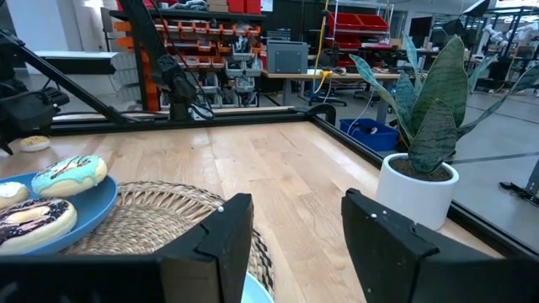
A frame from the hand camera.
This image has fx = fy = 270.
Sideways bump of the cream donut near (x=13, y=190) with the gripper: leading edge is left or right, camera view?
Left.
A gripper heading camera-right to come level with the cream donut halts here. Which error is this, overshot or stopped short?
Overshot.
